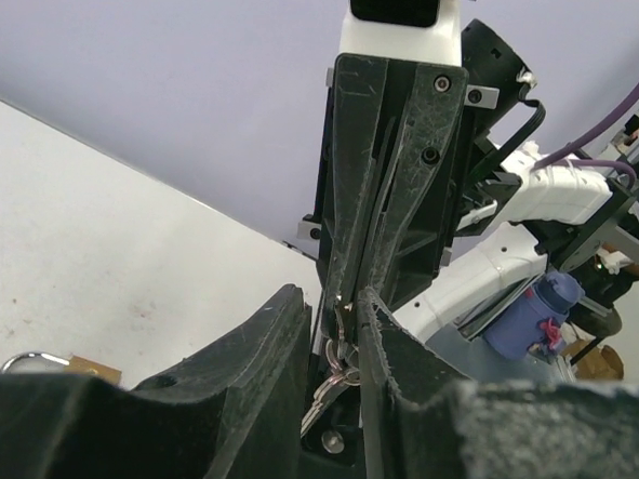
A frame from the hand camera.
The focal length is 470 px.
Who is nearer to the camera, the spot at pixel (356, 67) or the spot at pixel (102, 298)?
the spot at pixel (356, 67)
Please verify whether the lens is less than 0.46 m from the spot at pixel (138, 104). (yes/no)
no
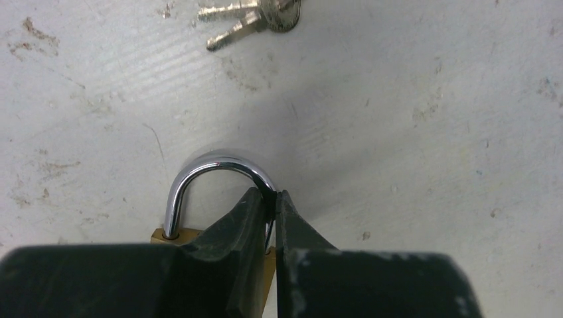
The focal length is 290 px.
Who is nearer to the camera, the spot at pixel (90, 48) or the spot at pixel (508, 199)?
the spot at pixel (90, 48)
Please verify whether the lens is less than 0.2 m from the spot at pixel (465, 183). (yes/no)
yes
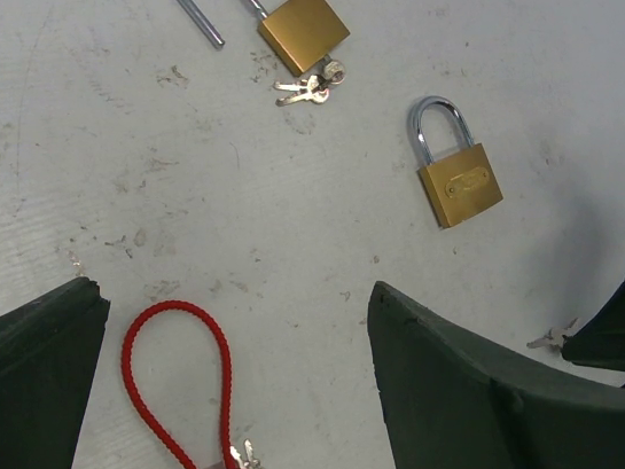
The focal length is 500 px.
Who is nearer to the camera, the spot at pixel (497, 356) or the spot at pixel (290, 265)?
the spot at pixel (497, 356)
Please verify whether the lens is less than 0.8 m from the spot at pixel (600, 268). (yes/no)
yes
